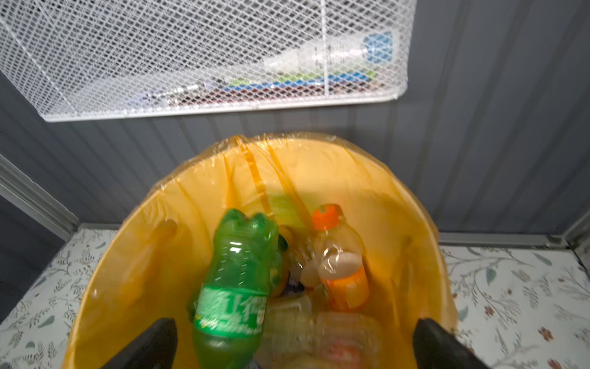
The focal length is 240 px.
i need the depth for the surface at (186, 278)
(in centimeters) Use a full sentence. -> The range from the camera to the surface at (186, 278) is 28.0 centimeters.
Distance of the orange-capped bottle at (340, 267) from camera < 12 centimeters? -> No.
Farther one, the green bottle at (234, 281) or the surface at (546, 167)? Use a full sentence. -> Of the two, the green bottle at (234, 281) and the surface at (546, 167), the farther is the surface at (546, 167).
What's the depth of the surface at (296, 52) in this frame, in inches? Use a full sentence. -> The surface at (296, 52) lies at roughly 9.1 inches from the camera.
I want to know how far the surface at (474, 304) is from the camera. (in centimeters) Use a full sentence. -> Seen from the camera, the surface at (474, 304) lies at a depth of 39.9 centimeters.
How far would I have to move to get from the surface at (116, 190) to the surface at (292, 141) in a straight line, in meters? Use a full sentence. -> A straight line from the surface at (116, 190) to the surface at (292, 141) would be 0.521 meters long.
